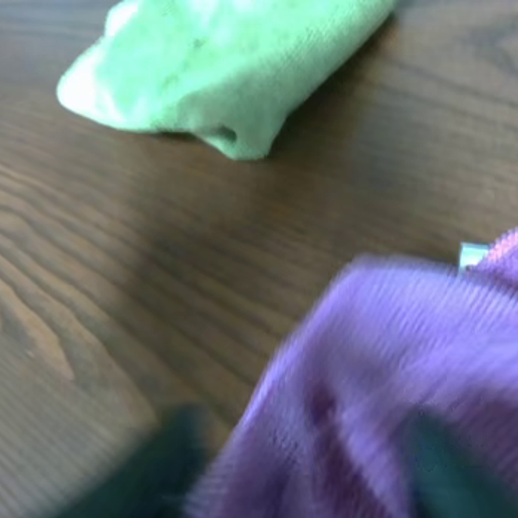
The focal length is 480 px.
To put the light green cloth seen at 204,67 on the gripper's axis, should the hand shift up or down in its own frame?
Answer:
The gripper should go up.
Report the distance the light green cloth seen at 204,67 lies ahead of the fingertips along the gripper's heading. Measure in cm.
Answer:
About 19.6 cm along the axis.
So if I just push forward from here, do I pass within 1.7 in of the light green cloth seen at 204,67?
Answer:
No
